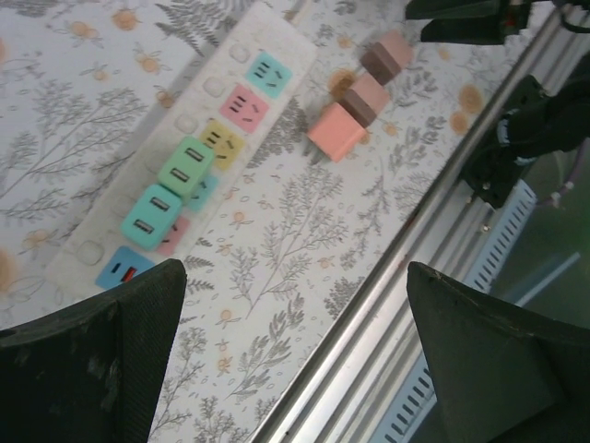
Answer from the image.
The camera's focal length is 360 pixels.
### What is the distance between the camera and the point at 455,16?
12.2 inches from the camera.

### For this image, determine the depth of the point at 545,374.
Looks like 2.6 inches.

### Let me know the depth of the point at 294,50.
That's 13.4 inches.

